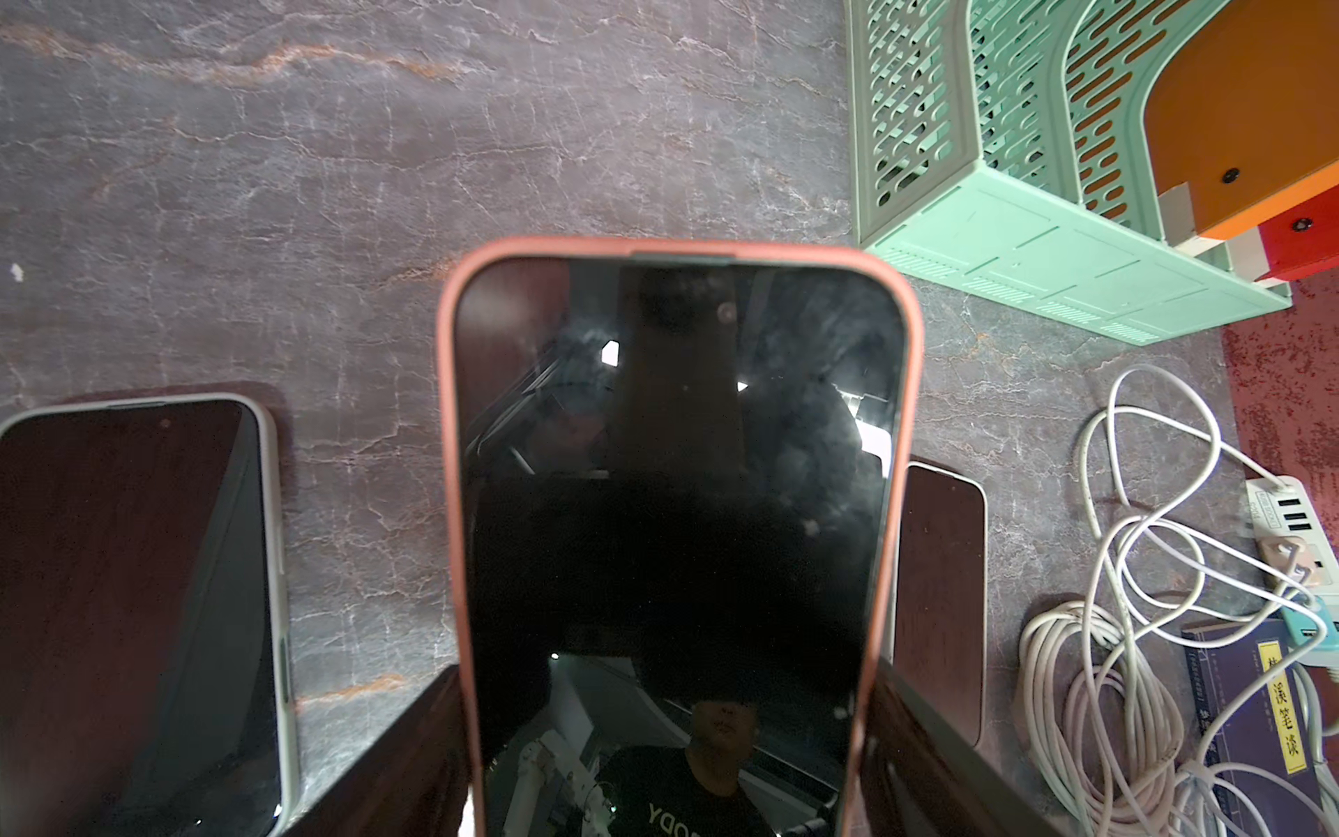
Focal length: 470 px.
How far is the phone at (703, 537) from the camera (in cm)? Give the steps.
True size ≈ 7.7 cm
Edges: (450, 537), (895, 537)
Size in the image = 895 - 450 = 445 px
Depth = focal length * true size / size in the image = 470 * 7.7 / 445 = 8.1 cm
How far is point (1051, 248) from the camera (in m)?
0.298
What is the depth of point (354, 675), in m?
0.182
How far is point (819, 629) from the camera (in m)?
0.083
